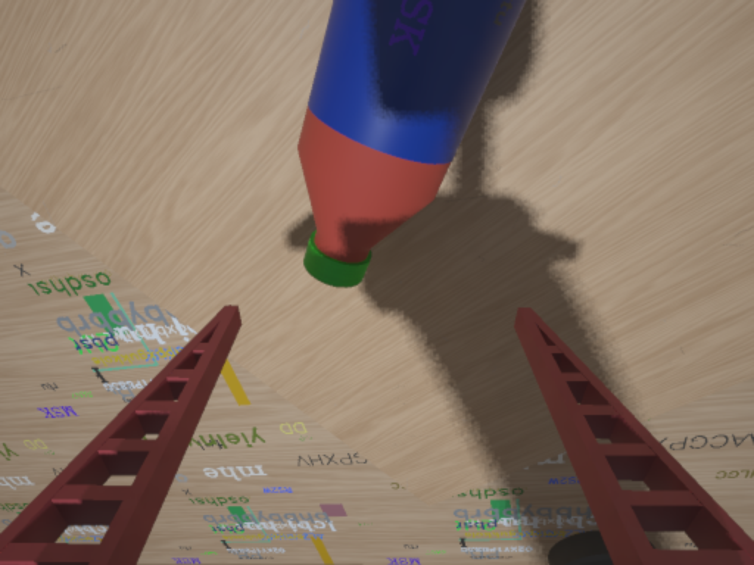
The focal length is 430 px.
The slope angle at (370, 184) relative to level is 5 deg.
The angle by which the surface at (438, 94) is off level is 26 deg.
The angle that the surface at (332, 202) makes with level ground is 33 deg.
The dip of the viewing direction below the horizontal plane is 57 deg.
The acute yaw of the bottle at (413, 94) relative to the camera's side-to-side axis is 71 deg.
